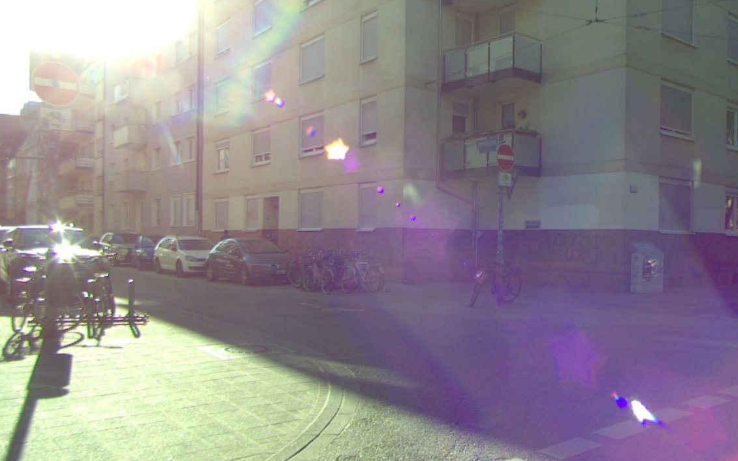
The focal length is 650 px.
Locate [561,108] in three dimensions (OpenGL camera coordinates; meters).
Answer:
(5.69, 3.48, -18.61)

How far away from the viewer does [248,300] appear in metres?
14.9

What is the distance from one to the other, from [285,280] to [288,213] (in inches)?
217

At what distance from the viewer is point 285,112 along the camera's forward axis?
26.9m

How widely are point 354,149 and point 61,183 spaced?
167 feet

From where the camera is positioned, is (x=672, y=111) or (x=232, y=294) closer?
(x=232, y=294)

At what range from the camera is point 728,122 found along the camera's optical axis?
19.8 metres

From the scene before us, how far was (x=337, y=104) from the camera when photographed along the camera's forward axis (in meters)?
23.5

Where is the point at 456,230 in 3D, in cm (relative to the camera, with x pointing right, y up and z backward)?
(292, 0, -2122)

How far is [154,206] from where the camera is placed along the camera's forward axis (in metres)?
41.3

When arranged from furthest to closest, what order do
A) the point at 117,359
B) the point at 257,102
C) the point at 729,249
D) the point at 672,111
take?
1. the point at 257,102
2. the point at 729,249
3. the point at 672,111
4. the point at 117,359

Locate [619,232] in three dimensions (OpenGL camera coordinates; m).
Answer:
(6.75, -0.06, -16.86)

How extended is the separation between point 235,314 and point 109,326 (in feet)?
7.91

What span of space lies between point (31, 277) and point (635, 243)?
45.3 feet

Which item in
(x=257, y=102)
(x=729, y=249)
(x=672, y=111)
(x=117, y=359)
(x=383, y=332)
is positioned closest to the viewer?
(x=117, y=359)

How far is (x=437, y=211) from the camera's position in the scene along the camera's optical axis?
68.4 ft

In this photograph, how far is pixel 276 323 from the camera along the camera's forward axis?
1110 centimetres

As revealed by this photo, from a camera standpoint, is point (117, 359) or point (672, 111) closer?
point (117, 359)

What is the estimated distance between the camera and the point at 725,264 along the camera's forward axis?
19718mm

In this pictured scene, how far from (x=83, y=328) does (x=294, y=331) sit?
10.4 ft

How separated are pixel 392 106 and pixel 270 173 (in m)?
8.80

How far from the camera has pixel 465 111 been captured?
849 inches

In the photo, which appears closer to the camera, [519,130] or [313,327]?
[313,327]
